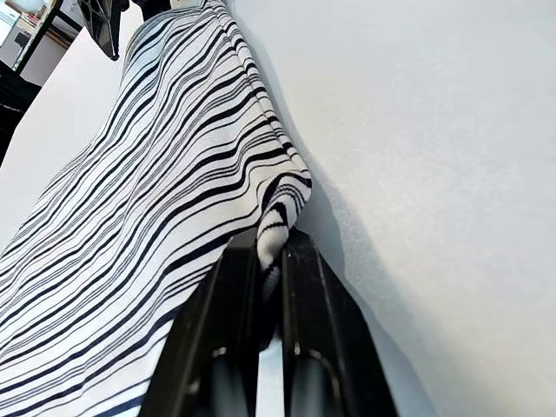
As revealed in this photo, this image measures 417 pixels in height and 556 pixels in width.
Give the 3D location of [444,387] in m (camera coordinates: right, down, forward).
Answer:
(0.043, 0.043, 0.069)

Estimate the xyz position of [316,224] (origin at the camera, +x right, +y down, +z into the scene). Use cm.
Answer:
(1.4, 0.0, 10.2)

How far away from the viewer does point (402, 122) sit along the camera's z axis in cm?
9.7

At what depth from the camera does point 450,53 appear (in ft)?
0.314

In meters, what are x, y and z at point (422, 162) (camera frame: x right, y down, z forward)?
(0.048, -0.021, 0.089)

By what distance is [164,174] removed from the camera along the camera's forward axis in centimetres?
14.8

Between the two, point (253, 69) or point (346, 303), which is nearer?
point (346, 303)

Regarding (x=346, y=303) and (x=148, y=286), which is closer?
(x=346, y=303)

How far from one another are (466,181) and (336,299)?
57mm

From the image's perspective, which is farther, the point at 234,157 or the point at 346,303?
the point at 234,157

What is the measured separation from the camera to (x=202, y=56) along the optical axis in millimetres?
168

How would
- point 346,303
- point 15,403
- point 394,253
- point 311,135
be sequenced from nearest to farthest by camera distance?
point 346,303
point 394,253
point 311,135
point 15,403

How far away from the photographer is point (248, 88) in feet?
0.442

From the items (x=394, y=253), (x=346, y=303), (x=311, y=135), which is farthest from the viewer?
(x=311, y=135)

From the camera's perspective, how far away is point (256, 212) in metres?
0.103

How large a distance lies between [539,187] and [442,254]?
0.030 meters

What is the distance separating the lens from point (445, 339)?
72 mm

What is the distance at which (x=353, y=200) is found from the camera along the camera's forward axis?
0.098m

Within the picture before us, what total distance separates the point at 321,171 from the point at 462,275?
60mm

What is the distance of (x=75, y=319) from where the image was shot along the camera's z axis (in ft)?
0.508

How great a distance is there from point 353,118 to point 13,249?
0.343 meters

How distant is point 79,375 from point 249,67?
0.185 m
